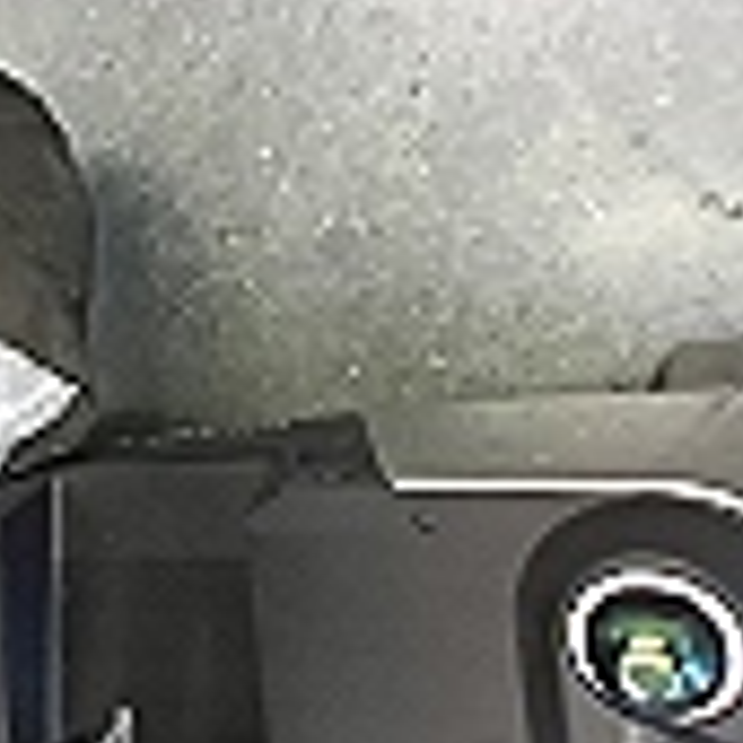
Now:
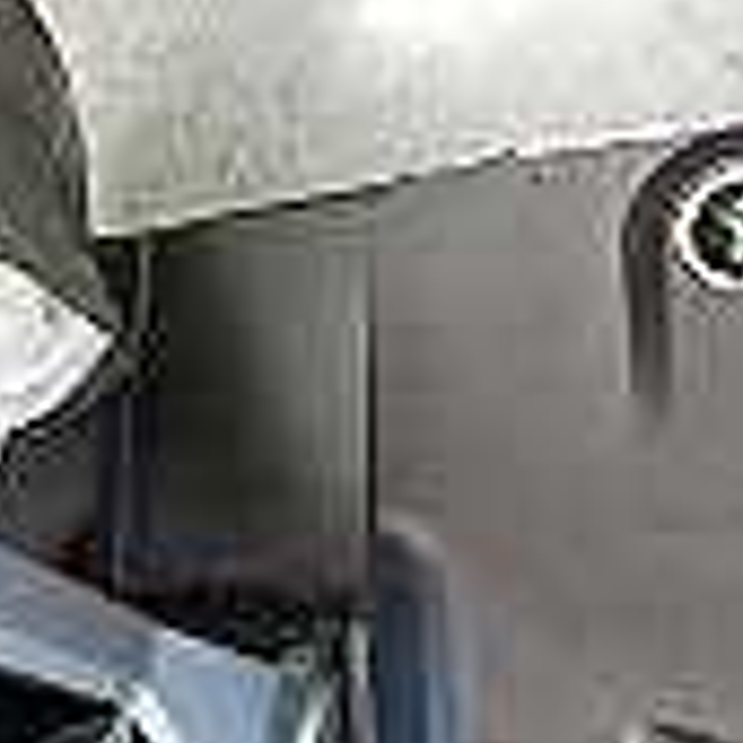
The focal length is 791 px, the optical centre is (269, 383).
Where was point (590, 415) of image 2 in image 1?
out of view
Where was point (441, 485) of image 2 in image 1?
out of view
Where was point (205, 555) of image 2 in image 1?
out of view
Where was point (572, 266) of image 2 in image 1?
[457, 640]
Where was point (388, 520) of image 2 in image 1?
out of view
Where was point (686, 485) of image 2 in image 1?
out of view
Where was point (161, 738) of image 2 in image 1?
out of view
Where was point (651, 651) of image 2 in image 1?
out of view
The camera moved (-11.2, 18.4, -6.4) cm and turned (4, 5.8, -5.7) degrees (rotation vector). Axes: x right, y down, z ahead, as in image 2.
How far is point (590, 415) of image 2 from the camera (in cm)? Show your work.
Same point in image 1: out of view, so can't triangulate
Estimated depth ≈ 36.4 cm
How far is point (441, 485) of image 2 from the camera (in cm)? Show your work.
Same point in image 1: out of view, so can't triangulate
Estimated depth ≈ 39.0 cm
